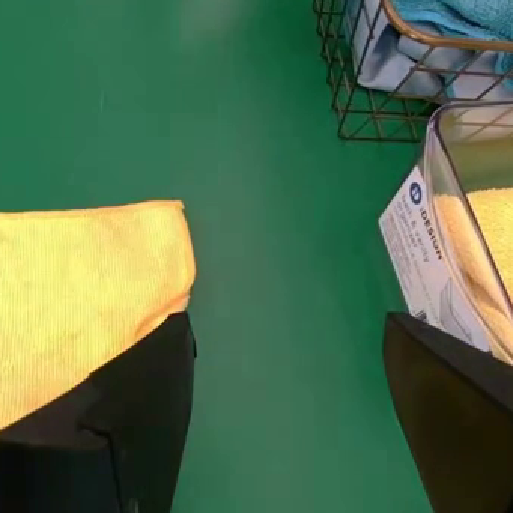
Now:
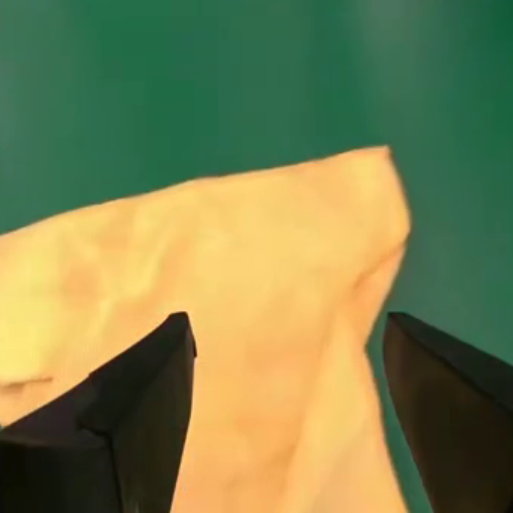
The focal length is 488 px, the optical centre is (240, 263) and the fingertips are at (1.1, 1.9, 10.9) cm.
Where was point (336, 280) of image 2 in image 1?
[124, 324]
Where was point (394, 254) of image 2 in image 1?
[179, 303]
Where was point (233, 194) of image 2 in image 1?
[23, 231]
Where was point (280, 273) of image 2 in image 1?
[67, 315]
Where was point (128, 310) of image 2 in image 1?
out of view
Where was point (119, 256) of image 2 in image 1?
out of view
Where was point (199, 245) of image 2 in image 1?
out of view
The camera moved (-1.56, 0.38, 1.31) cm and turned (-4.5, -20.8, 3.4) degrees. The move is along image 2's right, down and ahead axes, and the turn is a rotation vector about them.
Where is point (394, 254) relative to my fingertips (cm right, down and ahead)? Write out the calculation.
Match in image 1: (179, 303)
Lens distortion: small
With the camera's turn undone = (179, 303) rotated by (4.5, 20.8, -3.4) degrees = (360, 263)
Shift in x = 360 − 394 = -34 px
Pixels from centre = 360 − 240 = 120 px
Depth = (focal length × move right − pixels from centre × move ahead) ÷ shift = (488 × (-1.56) − 120 × 1.31) ÷ (-34) = (-761.28 − 157.2) ÷ (-34) = -918.48 ÷ (-34) = 27.0 cm
Right of the camera = (x − centre x) × depth ÷ focal length = (394 − 240) × 27.0 ÷ 488 = 8.5 cm
Down from the camera = (y − centre y) × depth ÷ focal length = (254 − 263) × 27.0 ÷ 488 = -0.5 cm
Offset = (right, down, depth) − fingertips = (8.5, -0.5, 27.0) − (1.1, 1.9, 10.9) = (7.4, -2.4, 16.1) cm
Between the fingers? no
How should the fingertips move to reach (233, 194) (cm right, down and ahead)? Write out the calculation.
Match in image 1: (23, 231)
Lens distortion: small, but there's too little parallax to triangulate reliably
Estimated depth ≈ 30.0 cm
Right of the camera = (x − centre x) × depth ÷ focal length = (233 − 240) × 30.0 ÷ 488 = -0.4 cm
Down from the camera = (y − centre y) × depth ÷ focal length = (194 − 263) × 30.0 ÷ 488 = -4.2 cm
Offset = (right, down, depth) − fingertips = (-0.4, -4.2, 30.0) − (1.1, 1.9, 10.9) = (-1.5, -6.1, 19.1) cm
Between the fingers? no
